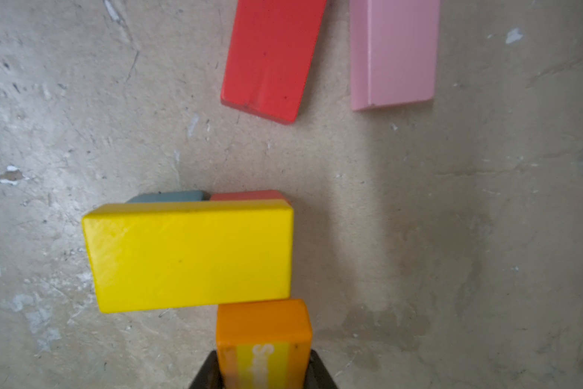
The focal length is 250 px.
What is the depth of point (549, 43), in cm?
12.1
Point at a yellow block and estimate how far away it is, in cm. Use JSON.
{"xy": [171, 254], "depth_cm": 7.2}
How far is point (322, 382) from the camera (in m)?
0.075
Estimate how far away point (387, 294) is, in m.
0.144
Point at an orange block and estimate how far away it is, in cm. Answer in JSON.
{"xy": [263, 338], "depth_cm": 7.5}
